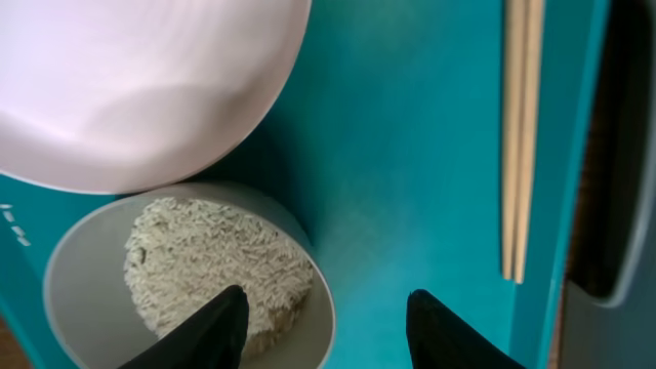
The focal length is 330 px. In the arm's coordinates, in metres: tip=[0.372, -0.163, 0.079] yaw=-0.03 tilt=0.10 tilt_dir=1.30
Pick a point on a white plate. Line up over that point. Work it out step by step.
White plate: at (141, 80)
Spot straight below the gripper: (325, 195)
Offset right in the picture ~ -0.082 m
Offset up in the picture ~ 0.058 m
Picture right, in the arm's axes = (cos(yaw), sin(yaw)) = (cos(-0.03), sin(-0.03)) = (1.000, -0.030)
Picture up, in the arm's axes = (-sin(yaw), cos(yaw)) = (0.030, 1.000)
Move = offset right * picture right + offset up * picture up = -0.082 * (1.000, -0.030) + 0.058 * (0.030, 1.000) = (-0.080, 0.060) m
New position = tip + move = (0.372, -0.163) + (-0.080, 0.060) = (0.292, -0.103) m
Length of the move = sqrt((-0.080)**2 + 0.060**2) = 0.100 m
Lined up before moving (within 0.02 m)? 0.100 >= 0.02, so no
